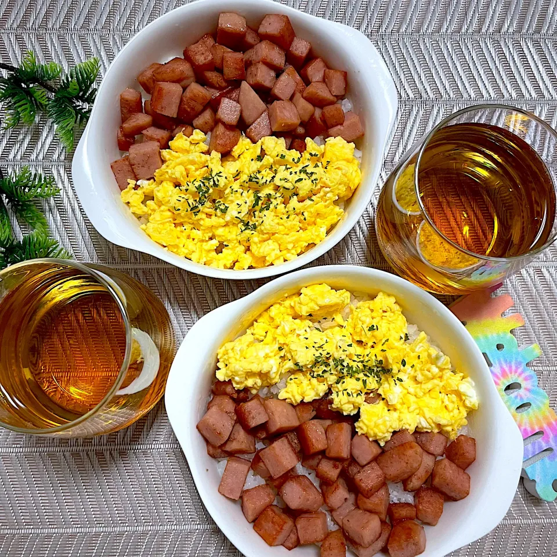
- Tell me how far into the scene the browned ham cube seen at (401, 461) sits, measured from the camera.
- 18.2 inches
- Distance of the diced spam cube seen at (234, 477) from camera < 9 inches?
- no
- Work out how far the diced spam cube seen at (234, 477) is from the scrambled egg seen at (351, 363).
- 3.8 inches
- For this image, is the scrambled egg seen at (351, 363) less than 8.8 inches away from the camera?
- no
